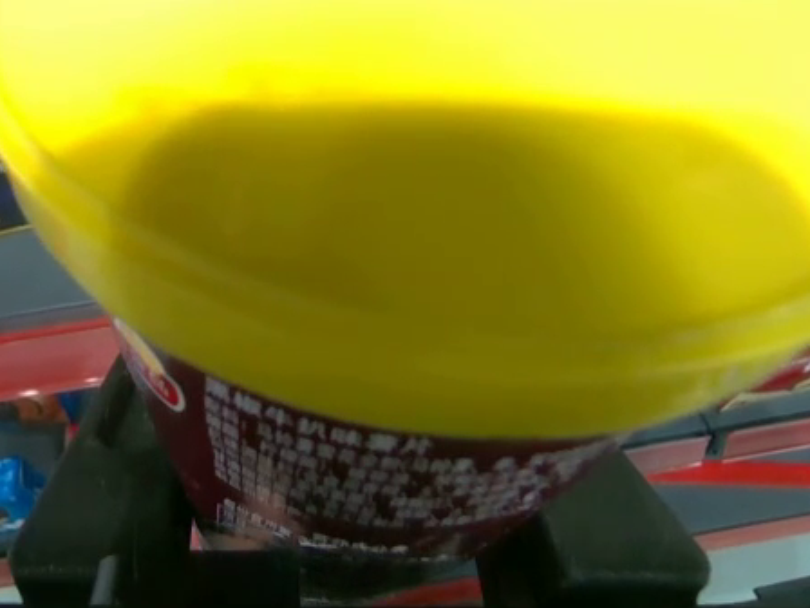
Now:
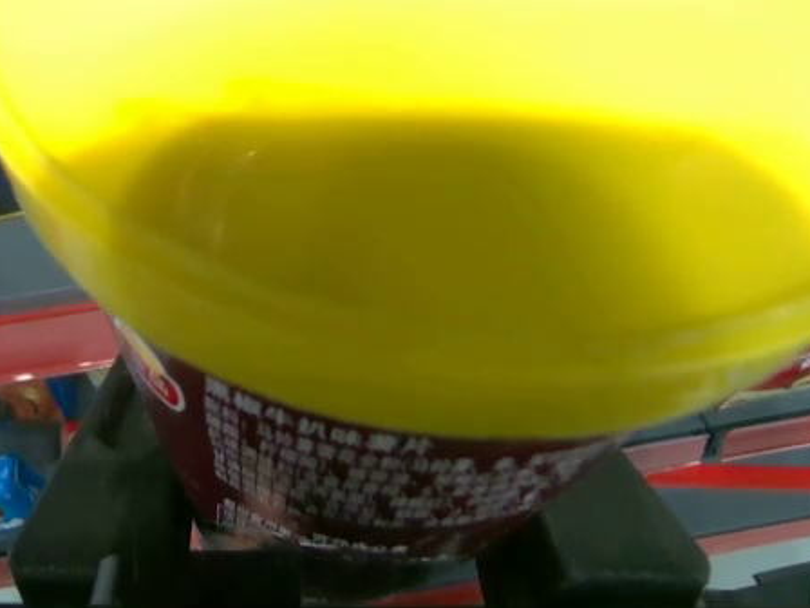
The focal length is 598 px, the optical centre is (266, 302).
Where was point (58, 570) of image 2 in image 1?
on the gripper
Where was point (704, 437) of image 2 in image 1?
[705, 438]
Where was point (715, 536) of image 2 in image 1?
[715, 532]
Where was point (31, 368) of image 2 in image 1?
[37, 384]
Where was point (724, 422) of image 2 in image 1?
[725, 424]
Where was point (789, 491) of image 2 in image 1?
[789, 488]
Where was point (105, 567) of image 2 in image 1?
on the gripper
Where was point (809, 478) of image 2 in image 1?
[809, 475]
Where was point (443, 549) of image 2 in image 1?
on the gripper
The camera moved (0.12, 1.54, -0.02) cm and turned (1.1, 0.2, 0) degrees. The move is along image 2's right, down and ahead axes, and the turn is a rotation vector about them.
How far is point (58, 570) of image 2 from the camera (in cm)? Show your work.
In image 1: it moves with the camera, so can't triangulate
Estimated depth ≈ 6.5 cm
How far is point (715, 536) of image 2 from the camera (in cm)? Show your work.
In image 1: (715, 532)
Lens distortion: small
Corrected for the turn = (715, 532) rotated by (-1.1, -0.2, 0) degrees = (715, 545)
Parallax in y = 545 − 536 = 9 px, too small to triangulate
Estimated depth ≈ 90.0 cm
